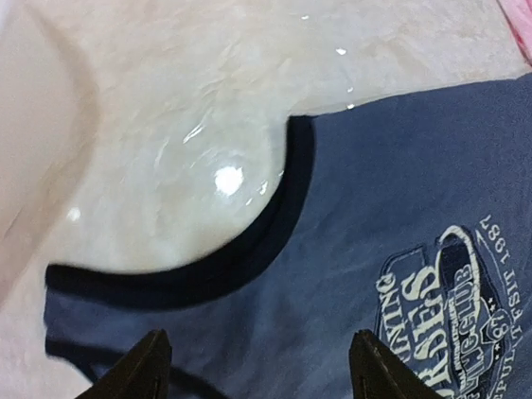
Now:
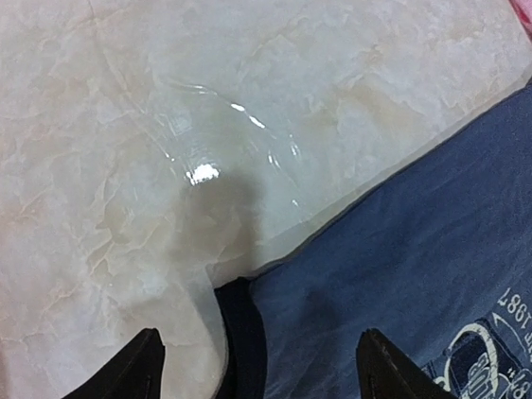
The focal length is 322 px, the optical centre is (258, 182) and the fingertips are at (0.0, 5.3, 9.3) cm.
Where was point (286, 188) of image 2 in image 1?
[341, 80]
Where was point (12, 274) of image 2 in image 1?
[136, 88]
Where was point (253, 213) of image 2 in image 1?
[319, 88]
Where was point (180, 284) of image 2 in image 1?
[263, 116]
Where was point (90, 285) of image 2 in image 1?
[198, 104]
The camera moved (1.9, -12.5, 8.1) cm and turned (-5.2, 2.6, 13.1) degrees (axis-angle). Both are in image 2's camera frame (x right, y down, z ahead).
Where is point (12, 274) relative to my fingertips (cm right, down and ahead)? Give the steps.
Same point in image 1: (136, 88)
Lens distortion: too large to triangulate
Depth by eye ≈ 14.6 cm
Right of the camera ≈ -14.5 cm
Down from the camera ≈ 5.4 cm
Offset = (right, down, depth) − fingertips = (-14.5, 5.4, 14.6) − (0.0, 5.3, 9.3) = (-14.5, 0.1, 5.3) cm
If I closed now, would that point be between the fingertips? no
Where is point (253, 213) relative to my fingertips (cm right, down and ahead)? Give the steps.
Same point in image 1: (319, 88)
Lens distortion: small
With the camera's turn undone = (319, 88) rotated by (5.2, -2.6, -13.1) degrees = (279, 46)
Disparity in y = 46 − 213 = -167 px
Pixels from centre = 46 − 182 = -136 px
Depth = (focal length × move down − pixels from centre × move ahead) / disparity = (322 × (-12.5) − (-136) × 8.1) / (-167) = (-4025 − (-1101.6)) / (-167) = -2923.4 / (-167) = 17.5 cm
Right of the camera = (x − centre x) × depth / focal length = (253 − 258) × 17.5 / 322 = -0.3 cm
Down from the camera = (y − centre y) × depth / focal length = (213 − 182) × 17.5 / 322 = 1.7 cm
Offset = (right, down, depth) − fingertips = (-0.3, 1.7, 17.5) − (0.0, 5.3, 9.3) = (-0.3, -3.6, 8.2) cm
If I closed now, would that point be between the fingertips? no
